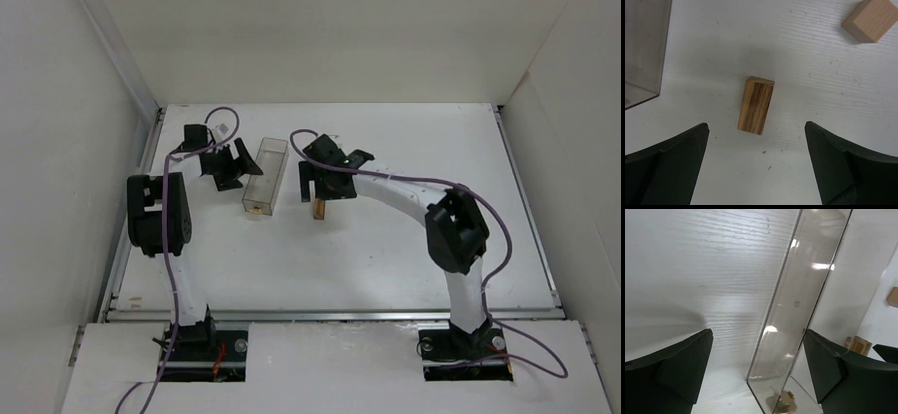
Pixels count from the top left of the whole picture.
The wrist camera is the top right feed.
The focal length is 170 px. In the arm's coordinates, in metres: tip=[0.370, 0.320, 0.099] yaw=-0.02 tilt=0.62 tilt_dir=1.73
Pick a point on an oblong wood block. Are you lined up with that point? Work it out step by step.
Oblong wood block: pixel (756, 105)
Spot straight below the gripper: (761, 112)
Gap right in the picture ≈ -0.007 m
Gap up in the picture ≈ 0.007 m
Picture right, in the arm's axes = (cos(yaw), sin(yaw)) = (cos(-0.02), sin(-0.02)) = (1.000, -0.020)
Picture up, in the arm's axes = (-sin(yaw), cos(yaw)) = (0.020, 1.000)
Move = gap right · picture right + gap up · picture up = -0.007 · (1.000, -0.020) + 0.007 · (0.020, 1.000) = (-0.007, 0.007) m
New position = tip + move = (0.370, 0.320) + (-0.007, 0.007) = (0.363, 0.327) m
Distance to move = √((-0.007)² + 0.007²) = 0.010 m
Lined up (within 0.02 m)? 0.010 < 0.02, so yes
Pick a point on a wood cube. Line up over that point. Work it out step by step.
Wood cube: pixel (869, 19)
Spot straight below the gripper: (761, 112)
Gap right in the picture ≈ 0.095 m
Gap up in the picture ≈ 0.089 m
Picture right, in the arm's axes = (cos(yaw), sin(yaw)) = (cos(-0.02), sin(-0.02)) = (1.000, -0.020)
Picture up, in the arm's axes = (-sin(yaw), cos(yaw)) = (0.020, 1.000)
Move = gap right · picture right + gap up · picture up = 0.095 · (1.000, -0.020) + 0.089 · (0.020, 1.000) = (0.097, 0.087) m
New position = tip + move = (0.370, 0.320) + (0.097, 0.087) = (0.467, 0.407) m
Distance to move = √(0.097² + 0.087²) = 0.130 m
Lined up before the move (within 0.02 m)? 0.130 ≥ 0.02, so no
